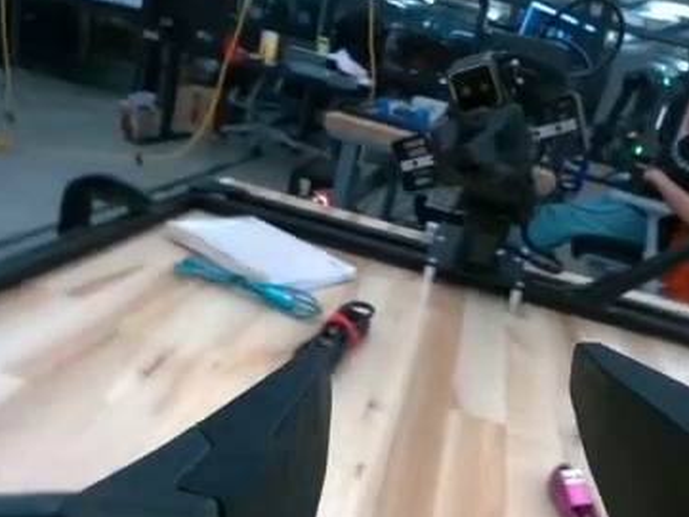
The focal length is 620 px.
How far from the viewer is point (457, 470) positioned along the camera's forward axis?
40.4 centimetres

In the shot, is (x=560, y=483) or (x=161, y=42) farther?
(x=161, y=42)

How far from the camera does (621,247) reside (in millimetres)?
2490

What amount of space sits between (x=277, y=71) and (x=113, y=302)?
4.112 meters

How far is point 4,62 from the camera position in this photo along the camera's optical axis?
487.1 cm

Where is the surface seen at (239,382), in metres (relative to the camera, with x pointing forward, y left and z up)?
(0.455, 0.075, -0.090)

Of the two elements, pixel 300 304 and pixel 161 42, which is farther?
pixel 161 42

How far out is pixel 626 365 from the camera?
0.301 feet

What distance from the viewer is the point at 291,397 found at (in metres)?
0.083

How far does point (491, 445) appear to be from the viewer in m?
0.439

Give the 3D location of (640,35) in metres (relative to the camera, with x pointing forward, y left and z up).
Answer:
(4.484, -2.228, 1.683)

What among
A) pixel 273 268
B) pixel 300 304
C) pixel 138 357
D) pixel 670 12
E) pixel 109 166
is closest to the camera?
pixel 138 357

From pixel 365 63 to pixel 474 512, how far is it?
452.3cm

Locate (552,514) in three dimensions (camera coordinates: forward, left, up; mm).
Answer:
(380, -132, -162)

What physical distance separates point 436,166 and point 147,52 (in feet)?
16.385

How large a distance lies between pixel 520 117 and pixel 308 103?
14.340 ft

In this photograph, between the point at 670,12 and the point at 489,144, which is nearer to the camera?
the point at 489,144

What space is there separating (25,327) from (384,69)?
4548 millimetres

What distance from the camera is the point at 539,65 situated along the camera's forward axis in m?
0.602

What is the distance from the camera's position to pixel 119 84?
5.544 m

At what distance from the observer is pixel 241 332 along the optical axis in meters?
0.525

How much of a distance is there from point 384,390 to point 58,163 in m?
3.756

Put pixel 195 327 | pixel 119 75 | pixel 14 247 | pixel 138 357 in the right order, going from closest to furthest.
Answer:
pixel 138 357 → pixel 195 327 → pixel 14 247 → pixel 119 75
